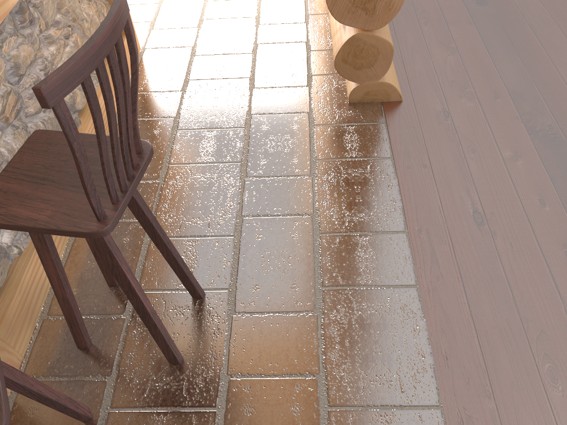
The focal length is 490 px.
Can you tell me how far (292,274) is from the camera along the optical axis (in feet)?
7.22

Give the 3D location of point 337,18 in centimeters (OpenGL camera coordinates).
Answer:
(29, 103, -261)

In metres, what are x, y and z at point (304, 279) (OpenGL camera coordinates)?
(0.09, -0.30, -2.18)

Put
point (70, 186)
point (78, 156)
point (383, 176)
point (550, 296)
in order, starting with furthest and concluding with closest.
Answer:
point (383, 176) → point (550, 296) → point (70, 186) → point (78, 156)

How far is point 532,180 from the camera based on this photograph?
2.50 meters

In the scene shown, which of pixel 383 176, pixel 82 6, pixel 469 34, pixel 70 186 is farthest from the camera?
pixel 469 34

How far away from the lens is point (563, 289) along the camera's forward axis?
2.08m

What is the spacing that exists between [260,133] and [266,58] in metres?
0.80

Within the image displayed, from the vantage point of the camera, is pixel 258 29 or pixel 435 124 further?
pixel 258 29

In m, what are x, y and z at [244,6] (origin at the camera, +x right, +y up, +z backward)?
(-0.31, 1.64, -3.91)

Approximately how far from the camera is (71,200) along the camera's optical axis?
138 cm

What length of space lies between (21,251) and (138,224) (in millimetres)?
539

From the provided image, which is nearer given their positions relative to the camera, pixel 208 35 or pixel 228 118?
pixel 228 118

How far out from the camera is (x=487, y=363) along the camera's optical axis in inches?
74.3

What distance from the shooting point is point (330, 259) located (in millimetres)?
2245

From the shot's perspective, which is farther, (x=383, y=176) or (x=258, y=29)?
(x=258, y=29)

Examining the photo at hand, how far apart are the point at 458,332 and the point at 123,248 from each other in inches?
61.0

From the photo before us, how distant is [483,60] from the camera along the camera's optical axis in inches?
127

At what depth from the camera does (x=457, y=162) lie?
261 centimetres

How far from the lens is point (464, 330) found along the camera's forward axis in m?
1.98

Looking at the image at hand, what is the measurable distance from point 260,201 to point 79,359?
110cm

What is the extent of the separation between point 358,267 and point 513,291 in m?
0.66

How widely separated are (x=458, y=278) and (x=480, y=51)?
1892 mm
